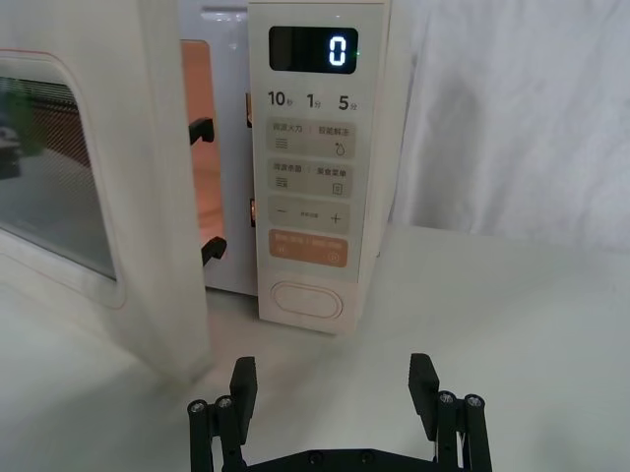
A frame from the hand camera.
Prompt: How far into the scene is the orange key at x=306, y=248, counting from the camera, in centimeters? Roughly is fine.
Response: 28

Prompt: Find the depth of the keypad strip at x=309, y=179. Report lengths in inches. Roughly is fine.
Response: 10

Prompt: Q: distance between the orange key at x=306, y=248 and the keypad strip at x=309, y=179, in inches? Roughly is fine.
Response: 2

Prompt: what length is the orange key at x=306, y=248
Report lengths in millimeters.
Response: 58

